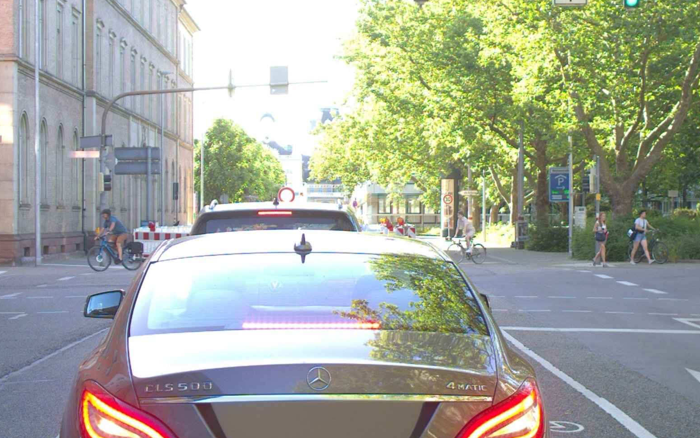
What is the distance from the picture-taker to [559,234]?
67586 mm

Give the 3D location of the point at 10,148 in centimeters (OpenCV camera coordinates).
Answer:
(-977, -202, 4435)

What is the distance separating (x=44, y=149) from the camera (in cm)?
4698

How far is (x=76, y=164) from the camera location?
173 feet

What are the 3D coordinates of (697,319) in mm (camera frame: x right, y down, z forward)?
(5278, 1516, 23374)

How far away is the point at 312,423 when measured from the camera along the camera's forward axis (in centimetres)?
510

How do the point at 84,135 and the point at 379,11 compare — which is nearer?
the point at 84,135

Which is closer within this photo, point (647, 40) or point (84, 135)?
point (647, 40)

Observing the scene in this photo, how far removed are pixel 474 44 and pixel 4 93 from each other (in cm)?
2688

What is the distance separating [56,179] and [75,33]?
5.90m

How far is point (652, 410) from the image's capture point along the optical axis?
12.2 meters

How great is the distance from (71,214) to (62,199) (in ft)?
5.94

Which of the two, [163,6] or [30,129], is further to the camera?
[163,6]

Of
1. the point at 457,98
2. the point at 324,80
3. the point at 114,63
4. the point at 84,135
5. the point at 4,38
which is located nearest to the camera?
the point at 4,38

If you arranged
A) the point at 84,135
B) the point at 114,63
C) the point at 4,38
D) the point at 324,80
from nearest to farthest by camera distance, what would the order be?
the point at 4,38 < the point at 324,80 < the point at 84,135 < the point at 114,63

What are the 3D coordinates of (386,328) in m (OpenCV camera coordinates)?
(0.13, 0.39, 5.52)

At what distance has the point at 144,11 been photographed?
2601 inches

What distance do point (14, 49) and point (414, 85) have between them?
3112 cm

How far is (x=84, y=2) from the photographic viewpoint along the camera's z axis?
53.9 m

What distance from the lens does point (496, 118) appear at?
249 ft

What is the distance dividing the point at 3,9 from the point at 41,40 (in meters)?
2.66

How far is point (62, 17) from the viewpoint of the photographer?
49977 millimetres

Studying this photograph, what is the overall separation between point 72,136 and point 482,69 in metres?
20.3
